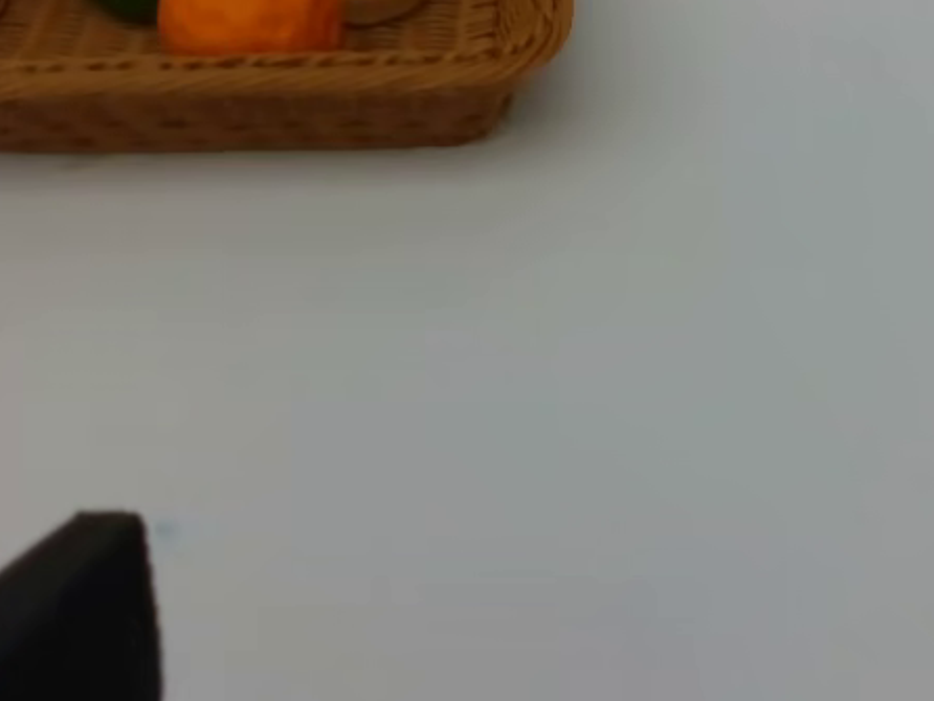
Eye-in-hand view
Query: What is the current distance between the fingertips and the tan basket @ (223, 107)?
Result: 0.419 m
